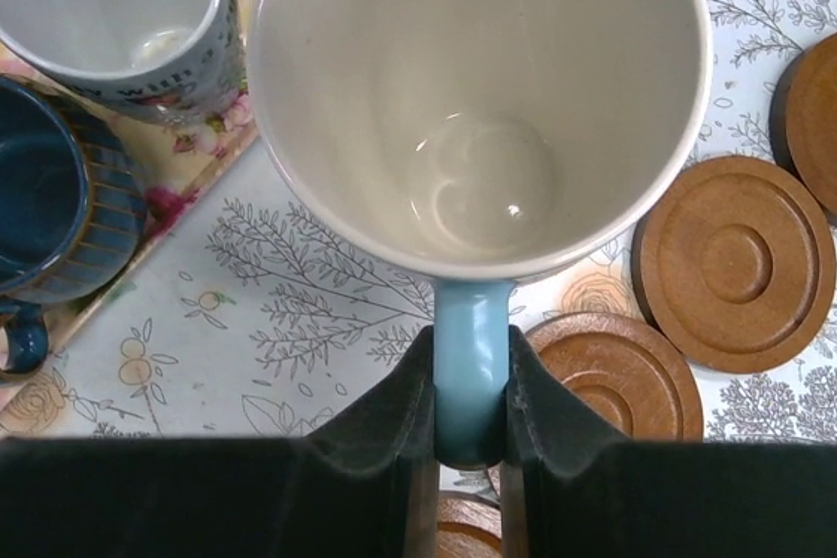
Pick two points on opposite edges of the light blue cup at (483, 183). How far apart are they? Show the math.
Physical span ≈ 6.3 cm
Endpoints: (288, 183), (667, 183)
Span in pixels = 667 - 288 = 379 px
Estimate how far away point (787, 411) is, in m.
0.303
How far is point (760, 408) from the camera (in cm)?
30.0
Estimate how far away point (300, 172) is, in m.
0.101
